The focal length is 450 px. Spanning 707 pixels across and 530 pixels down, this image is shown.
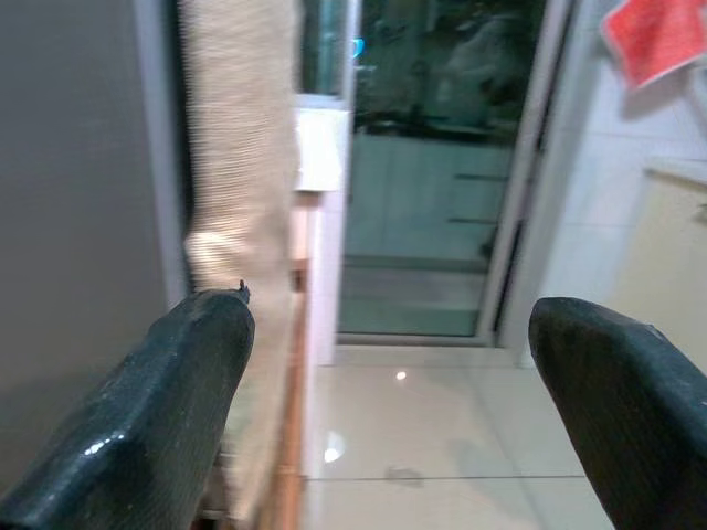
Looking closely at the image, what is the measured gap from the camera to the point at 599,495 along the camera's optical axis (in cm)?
7.3

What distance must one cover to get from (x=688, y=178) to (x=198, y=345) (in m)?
1.265

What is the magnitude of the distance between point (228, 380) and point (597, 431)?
64 mm

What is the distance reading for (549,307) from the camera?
0.094 m

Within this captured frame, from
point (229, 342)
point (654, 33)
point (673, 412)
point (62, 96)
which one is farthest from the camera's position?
point (654, 33)

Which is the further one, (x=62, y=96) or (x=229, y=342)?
(x=62, y=96)

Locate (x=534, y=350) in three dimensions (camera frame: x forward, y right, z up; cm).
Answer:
(9.8, 3.8, -1.8)

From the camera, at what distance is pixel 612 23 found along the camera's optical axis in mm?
1017

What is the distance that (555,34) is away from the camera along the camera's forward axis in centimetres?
111.2

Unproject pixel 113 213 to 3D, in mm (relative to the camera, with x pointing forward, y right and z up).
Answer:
(219, -119, 26)

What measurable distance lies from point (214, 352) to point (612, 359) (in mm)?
65

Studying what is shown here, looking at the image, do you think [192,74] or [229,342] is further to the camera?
[192,74]

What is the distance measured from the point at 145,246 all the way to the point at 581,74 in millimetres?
1187

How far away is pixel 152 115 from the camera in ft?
0.703

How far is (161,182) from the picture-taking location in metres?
0.231

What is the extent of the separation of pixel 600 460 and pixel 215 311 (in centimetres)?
6.9

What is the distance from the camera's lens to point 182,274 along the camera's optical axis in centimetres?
24.9

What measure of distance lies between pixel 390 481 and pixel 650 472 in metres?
1.066

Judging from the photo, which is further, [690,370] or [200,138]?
[200,138]

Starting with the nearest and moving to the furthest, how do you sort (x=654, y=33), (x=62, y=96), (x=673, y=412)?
(x=673, y=412), (x=62, y=96), (x=654, y=33)

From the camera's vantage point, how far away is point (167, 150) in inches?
9.08

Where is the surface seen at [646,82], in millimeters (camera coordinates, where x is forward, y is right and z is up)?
(1052, 676, 432)

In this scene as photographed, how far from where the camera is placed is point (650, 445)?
6.2cm
